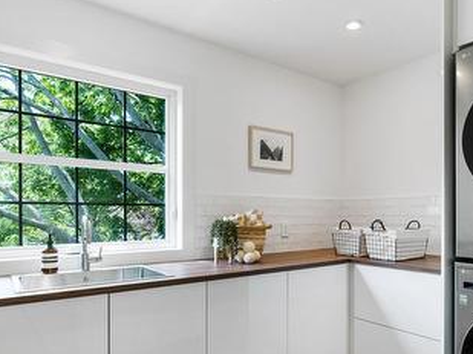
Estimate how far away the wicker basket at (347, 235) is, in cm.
256.4
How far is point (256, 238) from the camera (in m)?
2.389
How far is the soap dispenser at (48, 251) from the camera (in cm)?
178.2
